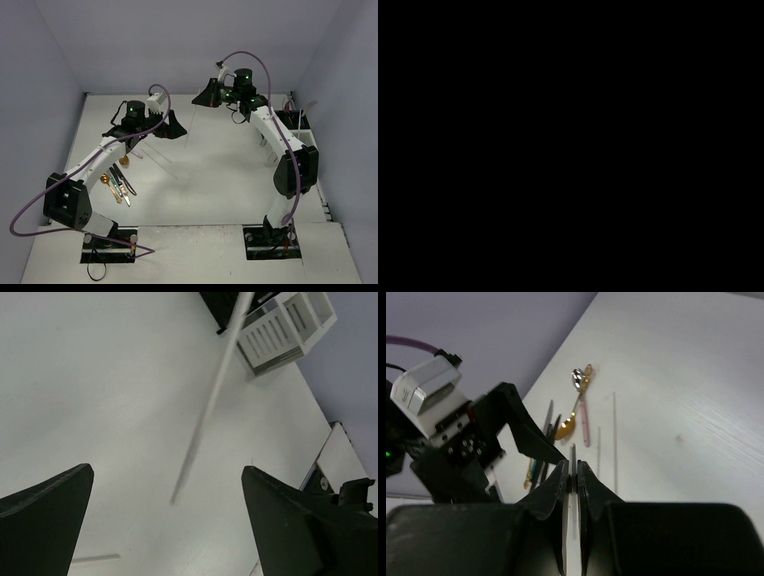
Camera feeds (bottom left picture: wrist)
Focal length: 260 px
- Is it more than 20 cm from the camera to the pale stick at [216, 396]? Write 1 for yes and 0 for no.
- 1
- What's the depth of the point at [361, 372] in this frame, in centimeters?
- about 64.9 cm
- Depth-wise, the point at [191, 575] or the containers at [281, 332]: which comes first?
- the point at [191, 575]
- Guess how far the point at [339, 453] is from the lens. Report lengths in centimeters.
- about 70.6 cm
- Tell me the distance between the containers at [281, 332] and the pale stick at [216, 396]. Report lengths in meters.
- about 0.149 m
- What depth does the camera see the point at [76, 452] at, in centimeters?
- about 31.8 cm
